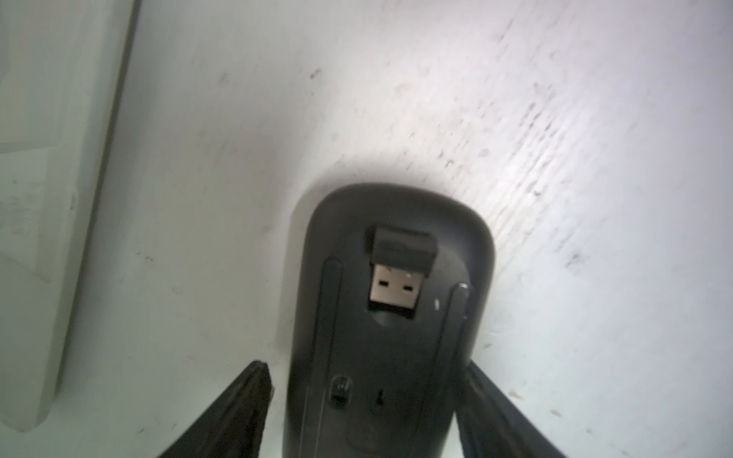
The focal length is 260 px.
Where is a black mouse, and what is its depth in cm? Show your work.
Pixel: (391, 357)
Edges: (295, 315), (475, 338)
Apparent span = sqrt((475 - 295)^2 + (338 - 315)^2) = 181 px
Real span ≈ 5.2 cm
Depth = focal length * real span / apparent span = 260 * 5.2 / 181 = 7.5 cm
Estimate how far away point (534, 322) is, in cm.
8.8
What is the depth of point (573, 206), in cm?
7.8
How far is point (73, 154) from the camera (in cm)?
8.9
